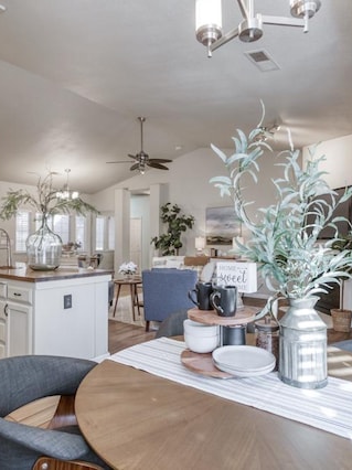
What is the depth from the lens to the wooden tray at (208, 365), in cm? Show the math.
Edge pixels: (185, 367), (233, 377)
True size across the view ~ 16.4 cm
Size in the image = sqrt((233 - 185)**2 + (377 - 367)**2) = 49 px
Focal length ~ 340 px
Distance from the camera = focal length * true size / size in the image = 340 * 16.4 / 49 = 113.8 cm
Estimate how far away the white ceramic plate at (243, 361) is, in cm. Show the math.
Edge pixels: (212, 360), (276, 360)
True size across the view ~ 21.1 cm
Size in the image = 276 - 212 = 64 px
Distance from the camera = focal length * true size / size in the image = 340 * 21.1 / 64 = 112.1 cm
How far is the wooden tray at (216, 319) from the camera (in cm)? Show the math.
Edge pixels: (187, 318), (256, 315)
True size across the view ~ 23.4 cm
Size in the image = sqrt((256 - 187)**2 + (318 - 315)**2) = 69 px
Distance from the camera = focal length * true size / size in the image = 340 * 23.4 / 69 = 115.3 cm
